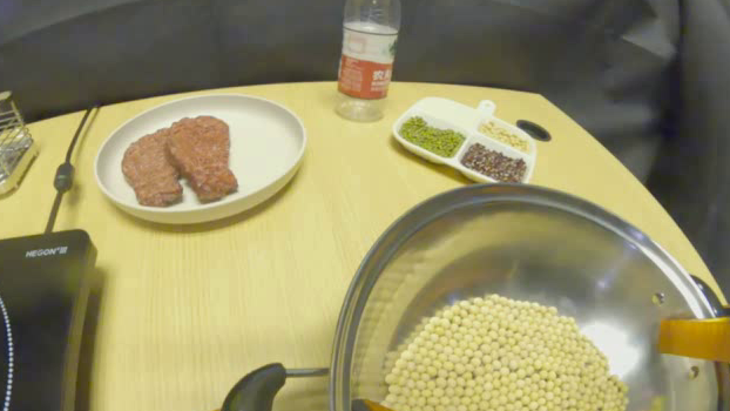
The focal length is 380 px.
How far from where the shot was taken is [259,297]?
0.791 feet

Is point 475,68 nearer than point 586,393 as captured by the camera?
No

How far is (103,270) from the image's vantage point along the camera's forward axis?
0.753ft

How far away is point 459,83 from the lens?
23.05 inches

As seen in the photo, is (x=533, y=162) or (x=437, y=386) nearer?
(x=437, y=386)

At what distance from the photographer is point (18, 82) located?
32.0 centimetres

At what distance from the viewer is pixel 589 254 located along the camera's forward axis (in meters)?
0.246

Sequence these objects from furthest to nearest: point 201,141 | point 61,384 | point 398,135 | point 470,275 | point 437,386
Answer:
point 398,135 > point 201,141 > point 470,275 > point 437,386 > point 61,384

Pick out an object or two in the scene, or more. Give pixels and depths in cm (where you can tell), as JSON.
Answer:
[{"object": "steel pot", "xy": [508, 247], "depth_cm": 24.9}, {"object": "water bottle", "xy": [369, 41]}]

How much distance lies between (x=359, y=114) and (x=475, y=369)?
340mm

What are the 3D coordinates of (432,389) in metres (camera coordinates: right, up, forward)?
(0.045, -0.119, 0.194)

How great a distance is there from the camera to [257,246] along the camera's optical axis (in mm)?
276

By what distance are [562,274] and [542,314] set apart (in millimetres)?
37

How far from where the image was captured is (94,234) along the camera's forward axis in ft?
0.832

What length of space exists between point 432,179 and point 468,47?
313 mm

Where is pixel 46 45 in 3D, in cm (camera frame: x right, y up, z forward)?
(-38.0, 25.6, 30.6)

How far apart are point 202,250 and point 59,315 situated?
0.411 ft

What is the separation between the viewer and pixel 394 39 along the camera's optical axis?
387 millimetres
